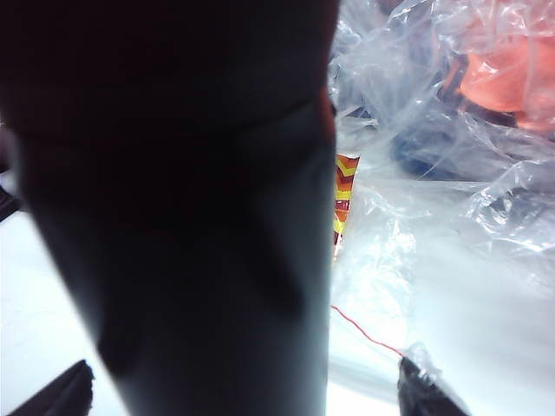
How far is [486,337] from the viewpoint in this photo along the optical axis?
0.23 metres

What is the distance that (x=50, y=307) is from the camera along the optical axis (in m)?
0.26

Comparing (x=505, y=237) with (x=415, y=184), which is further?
(x=415, y=184)

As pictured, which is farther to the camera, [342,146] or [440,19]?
[342,146]

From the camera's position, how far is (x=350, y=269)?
26.4 centimetres

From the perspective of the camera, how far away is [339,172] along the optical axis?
325 millimetres

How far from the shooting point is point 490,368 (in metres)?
0.21

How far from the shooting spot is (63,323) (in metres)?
0.25

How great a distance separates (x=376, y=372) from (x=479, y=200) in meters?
0.11

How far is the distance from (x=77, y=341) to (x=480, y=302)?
0.25 meters

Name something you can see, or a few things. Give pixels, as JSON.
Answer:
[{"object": "thermos", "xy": [192, 209]}]

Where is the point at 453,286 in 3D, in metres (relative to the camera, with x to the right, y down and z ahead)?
(0.111, 0.052, 0.257)

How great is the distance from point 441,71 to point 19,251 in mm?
346

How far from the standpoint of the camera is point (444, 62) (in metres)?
0.28

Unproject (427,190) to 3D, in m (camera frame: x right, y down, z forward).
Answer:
(0.120, -0.014, 0.329)

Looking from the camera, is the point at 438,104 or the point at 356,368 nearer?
the point at 356,368

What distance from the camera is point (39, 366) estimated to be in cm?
22.4

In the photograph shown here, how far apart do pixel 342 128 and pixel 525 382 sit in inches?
8.95
